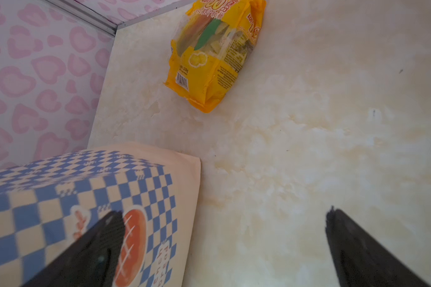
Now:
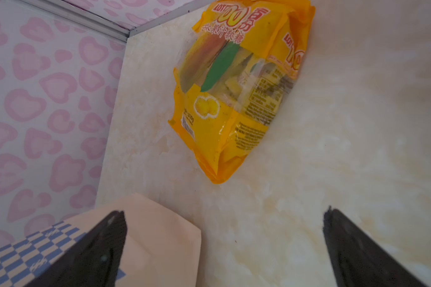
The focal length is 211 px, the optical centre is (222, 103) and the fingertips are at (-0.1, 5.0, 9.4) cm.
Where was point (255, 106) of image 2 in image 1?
[230, 56]
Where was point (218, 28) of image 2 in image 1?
[206, 11]
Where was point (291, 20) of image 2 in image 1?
[251, 7]
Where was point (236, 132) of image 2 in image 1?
[218, 72]
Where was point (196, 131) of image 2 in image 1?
[189, 78]
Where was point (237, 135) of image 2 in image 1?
[219, 74]
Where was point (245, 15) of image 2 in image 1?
[223, 3]
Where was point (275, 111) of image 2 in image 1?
[242, 63]
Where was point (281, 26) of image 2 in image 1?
[246, 9]
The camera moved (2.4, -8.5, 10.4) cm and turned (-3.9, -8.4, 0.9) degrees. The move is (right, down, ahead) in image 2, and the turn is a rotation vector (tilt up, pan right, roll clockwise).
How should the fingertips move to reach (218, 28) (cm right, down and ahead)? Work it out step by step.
Same point in image 1: (206, 11)
Lens distortion: small, but non-square pixels can throw off triangulation
Depth ≈ 21.5 cm
Right of the camera ≈ -0.4 cm
Down from the camera ≈ -7.1 cm
From the fingertips = (right, down, depth) − fingertips = (-0.4, -7.1, 21.5) − (-0.1, 5.0, 9.4) = (-0.3, -12.1, 12.1) cm
Would closing now pinch that exact spot? no
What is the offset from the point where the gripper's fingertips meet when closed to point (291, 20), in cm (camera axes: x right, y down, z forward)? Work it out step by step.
Same point in image 1: (251, 7)
Lens distortion: small, but non-square pixels can throw off triangulation
Depth ≈ 18.2 cm
Right of the camera ≈ 5.9 cm
Down from the camera ≈ -6.7 cm
From the fingertips = (right, down, depth) − fingertips = (5.9, -6.7, 18.2) − (-0.1, 5.0, 9.4) = (6.0, -11.7, 8.8) cm
Would closing now pinch that exact spot? no
